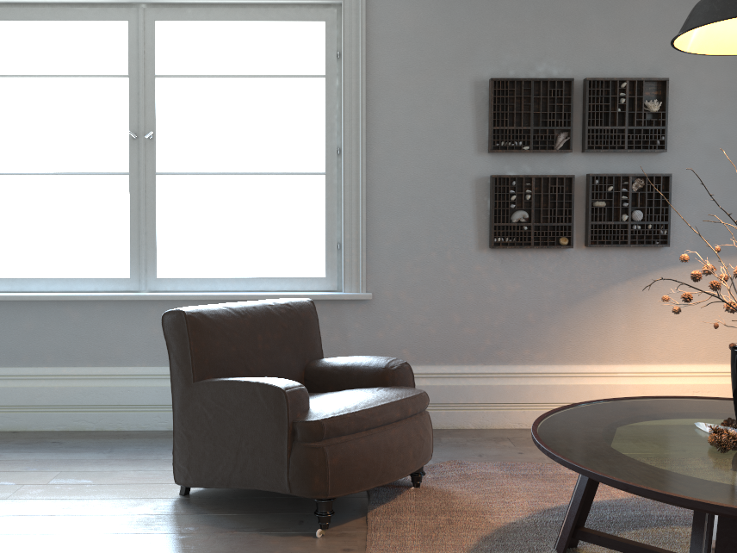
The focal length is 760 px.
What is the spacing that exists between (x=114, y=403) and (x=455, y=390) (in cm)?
193

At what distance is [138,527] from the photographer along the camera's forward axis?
9.41ft

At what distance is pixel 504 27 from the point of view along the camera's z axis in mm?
4334

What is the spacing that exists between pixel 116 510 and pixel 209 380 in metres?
0.63

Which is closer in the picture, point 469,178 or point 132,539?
point 132,539

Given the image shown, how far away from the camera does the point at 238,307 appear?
11.0 feet

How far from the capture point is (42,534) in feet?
9.18

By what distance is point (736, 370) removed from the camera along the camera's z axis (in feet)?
7.41

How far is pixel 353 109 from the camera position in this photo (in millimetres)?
4299

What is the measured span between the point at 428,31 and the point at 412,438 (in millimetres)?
2398

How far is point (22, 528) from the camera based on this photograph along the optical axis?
9.35 ft

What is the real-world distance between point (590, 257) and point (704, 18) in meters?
2.41

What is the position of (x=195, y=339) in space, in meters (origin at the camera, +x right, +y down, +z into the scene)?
(-0.71, 0.26, 3.13)

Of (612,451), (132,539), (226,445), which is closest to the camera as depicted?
(612,451)

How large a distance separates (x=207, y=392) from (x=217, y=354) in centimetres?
19

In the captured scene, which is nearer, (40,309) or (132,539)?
(132,539)

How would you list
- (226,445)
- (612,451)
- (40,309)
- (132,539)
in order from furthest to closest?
(40,309) > (226,445) > (132,539) > (612,451)

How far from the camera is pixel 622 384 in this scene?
4420 mm

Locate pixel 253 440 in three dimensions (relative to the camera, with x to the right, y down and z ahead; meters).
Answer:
(-0.43, 0.62, 2.88)

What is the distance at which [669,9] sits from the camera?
437cm

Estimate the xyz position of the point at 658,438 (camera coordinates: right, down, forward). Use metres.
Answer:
(0.86, 0.48, 2.32)

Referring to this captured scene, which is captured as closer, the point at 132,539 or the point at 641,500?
the point at 132,539

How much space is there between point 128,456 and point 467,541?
1.87 meters
